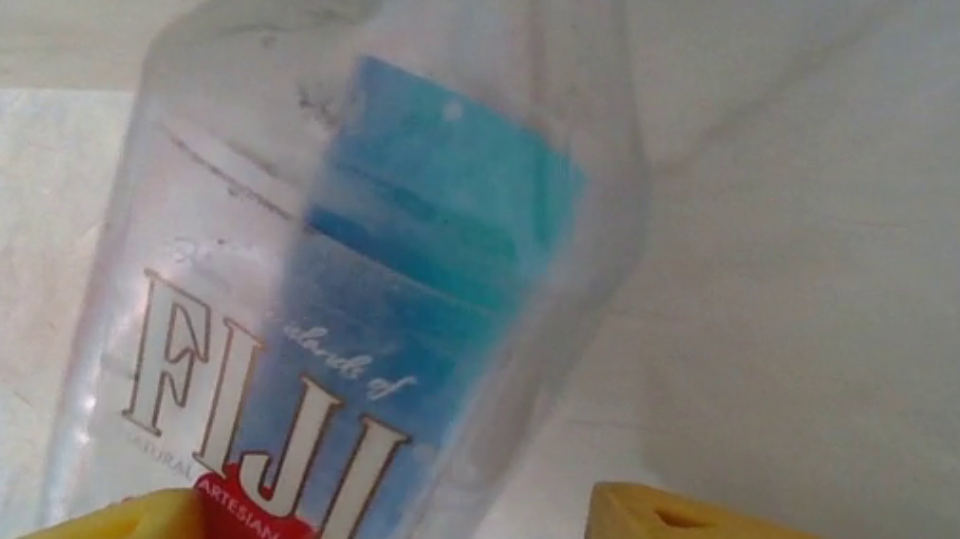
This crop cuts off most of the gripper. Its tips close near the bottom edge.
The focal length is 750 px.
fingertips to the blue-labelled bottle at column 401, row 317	2.8 cm
